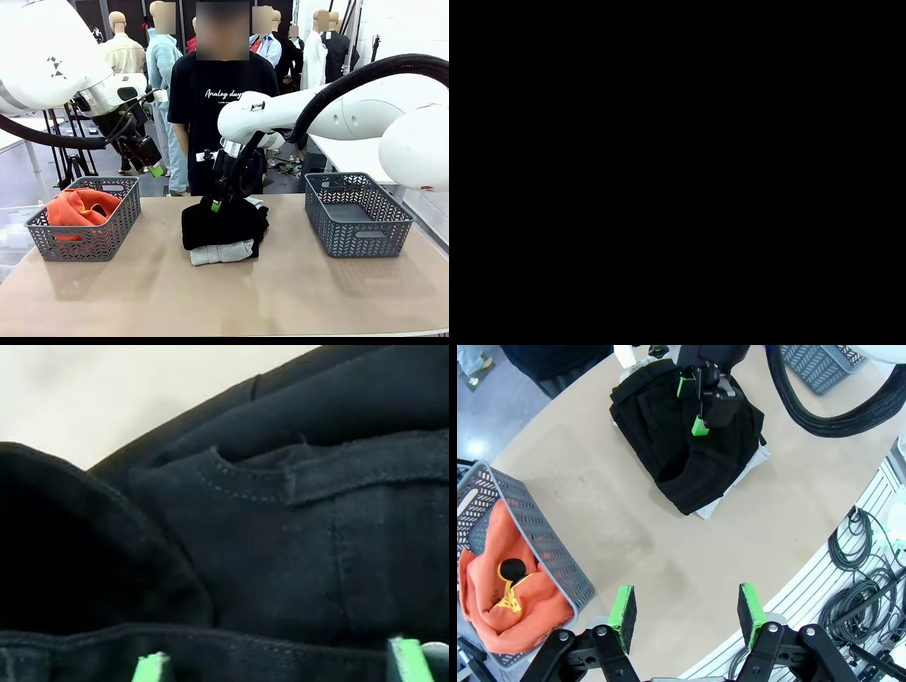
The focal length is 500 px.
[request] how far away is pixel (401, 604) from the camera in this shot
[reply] 13.5 cm
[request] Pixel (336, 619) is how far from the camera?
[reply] 14.1 cm
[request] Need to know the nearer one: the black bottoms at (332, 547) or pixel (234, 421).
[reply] the black bottoms at (332, 547)
